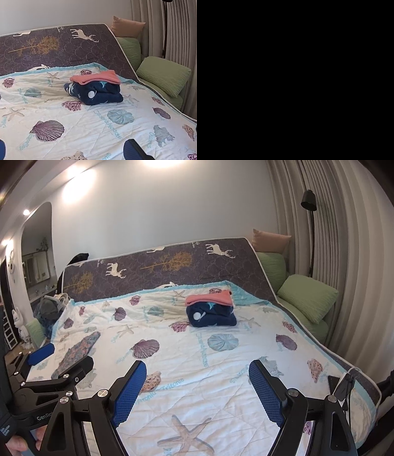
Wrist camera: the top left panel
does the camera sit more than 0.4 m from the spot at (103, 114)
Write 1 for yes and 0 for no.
1
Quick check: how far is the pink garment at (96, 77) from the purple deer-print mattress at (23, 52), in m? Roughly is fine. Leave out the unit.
0.77
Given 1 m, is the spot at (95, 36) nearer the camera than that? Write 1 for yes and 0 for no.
0
